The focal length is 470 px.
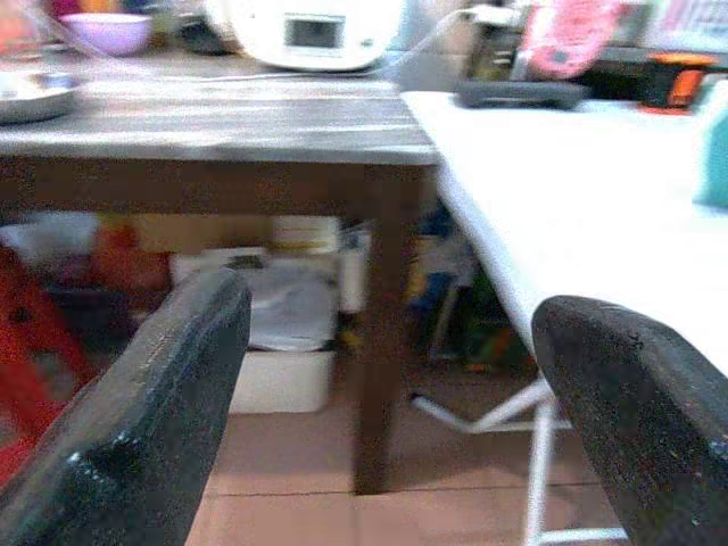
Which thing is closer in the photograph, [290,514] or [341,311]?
[290,514]

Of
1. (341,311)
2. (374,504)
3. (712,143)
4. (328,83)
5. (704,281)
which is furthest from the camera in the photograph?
(341,311)

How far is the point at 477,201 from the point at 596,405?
14.38 inches

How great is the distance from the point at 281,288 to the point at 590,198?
72.8cm

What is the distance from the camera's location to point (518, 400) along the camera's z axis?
2.481 ft

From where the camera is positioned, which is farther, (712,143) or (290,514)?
(290,514)

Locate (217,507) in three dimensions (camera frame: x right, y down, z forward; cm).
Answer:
(-28.6, 44.7, 88.7)

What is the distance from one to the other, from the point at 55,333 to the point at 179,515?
1085 millimetres

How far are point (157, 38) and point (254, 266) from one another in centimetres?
52.6

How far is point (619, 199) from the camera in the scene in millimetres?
412

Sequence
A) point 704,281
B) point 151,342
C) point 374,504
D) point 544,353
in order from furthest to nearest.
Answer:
point 374,504
point 704,281
point 544,353
point 151,342

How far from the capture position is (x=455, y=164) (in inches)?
19.23

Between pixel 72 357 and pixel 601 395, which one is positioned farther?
pixel 72 357

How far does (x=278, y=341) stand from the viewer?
918mm

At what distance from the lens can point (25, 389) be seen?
31.56 inches

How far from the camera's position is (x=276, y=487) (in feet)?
3.04

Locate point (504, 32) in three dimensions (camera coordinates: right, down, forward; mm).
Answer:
(261, -461, 872)

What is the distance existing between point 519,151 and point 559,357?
0.47 metres

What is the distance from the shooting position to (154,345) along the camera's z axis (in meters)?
0.07

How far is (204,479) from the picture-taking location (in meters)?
0.08

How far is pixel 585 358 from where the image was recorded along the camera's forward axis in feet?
0.28

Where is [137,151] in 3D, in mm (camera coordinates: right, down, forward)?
(-236, -127, 474)

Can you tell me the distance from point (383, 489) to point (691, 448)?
94.1cm
